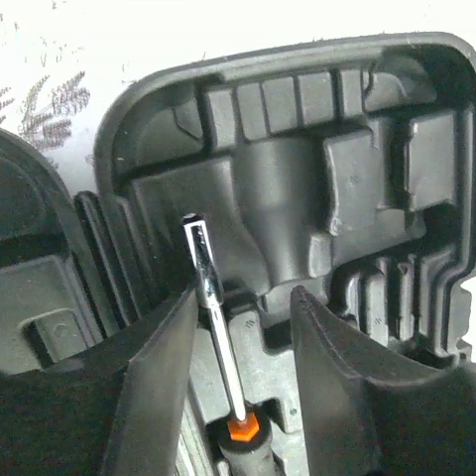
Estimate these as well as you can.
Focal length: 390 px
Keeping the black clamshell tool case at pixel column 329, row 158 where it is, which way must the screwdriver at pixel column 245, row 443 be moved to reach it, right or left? right
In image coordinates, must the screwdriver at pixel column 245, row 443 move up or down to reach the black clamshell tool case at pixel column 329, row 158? up
